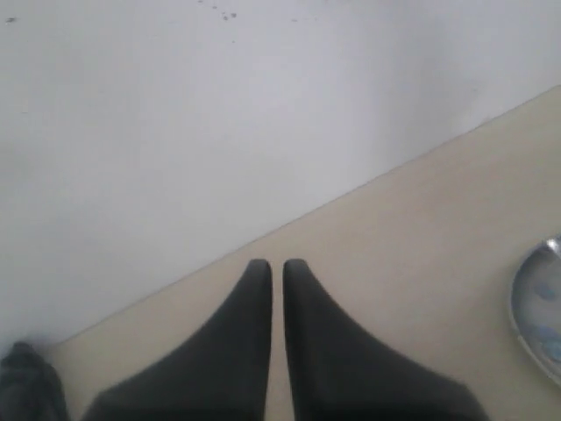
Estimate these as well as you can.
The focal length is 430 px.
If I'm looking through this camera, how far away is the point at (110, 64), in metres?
approx. 0.437 metres
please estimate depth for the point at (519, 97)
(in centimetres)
approx. 63.5 centimetres
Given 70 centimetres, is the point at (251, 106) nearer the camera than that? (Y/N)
Y
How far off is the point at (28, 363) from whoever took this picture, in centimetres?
approx. 60.4 centimetres
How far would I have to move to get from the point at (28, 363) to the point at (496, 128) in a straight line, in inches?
approx. 29.6 inches
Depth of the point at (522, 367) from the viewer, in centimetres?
approx. 40.2 centimetres
